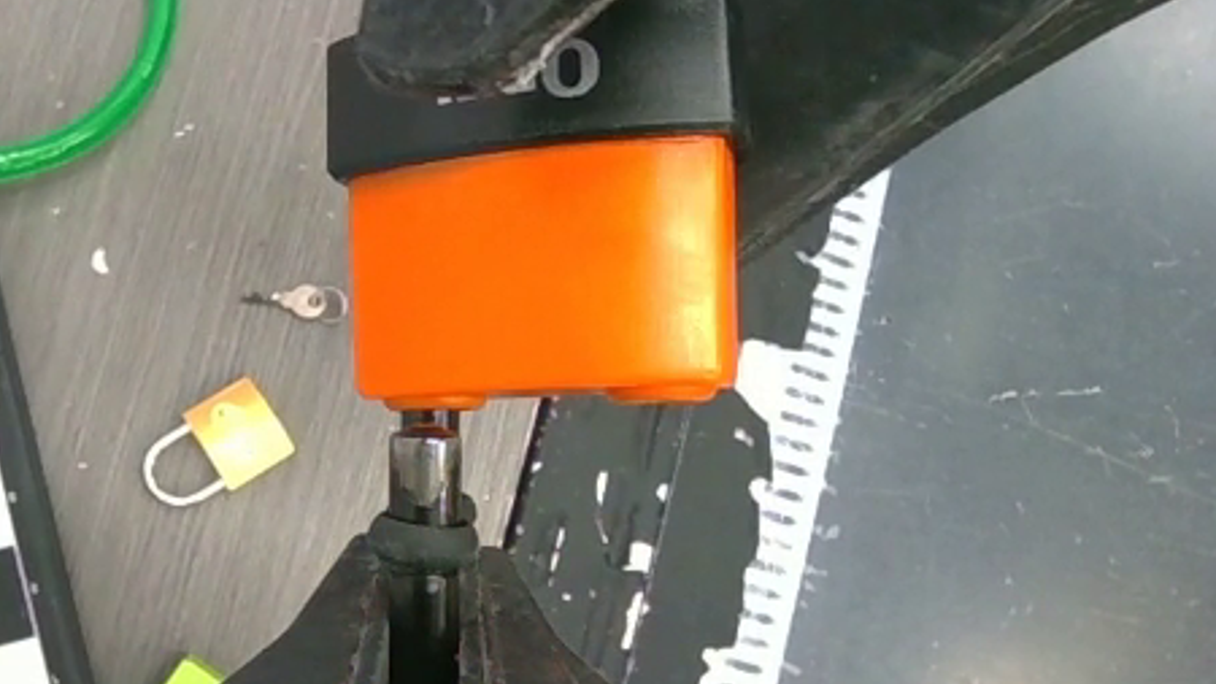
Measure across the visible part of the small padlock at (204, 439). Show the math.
True size: about 3.4 cm
Opposite edges: (189, 413), (233, 487)
Size in the image = sqrt((233 - 189)^2 + (487 - 413)^2) = 86 px
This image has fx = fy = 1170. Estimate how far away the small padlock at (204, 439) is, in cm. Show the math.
Depth = focal length * true size / size in the image = 1170 * 3.4 / 86 = 46.3 cm
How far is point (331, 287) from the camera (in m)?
0.49
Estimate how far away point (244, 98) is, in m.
0.49
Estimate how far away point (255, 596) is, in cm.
47.2
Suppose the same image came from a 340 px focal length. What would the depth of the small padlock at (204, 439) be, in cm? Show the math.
Depth = focal length * true size / size in the image = 340 * 3.4 / 86 = 13.4 cm
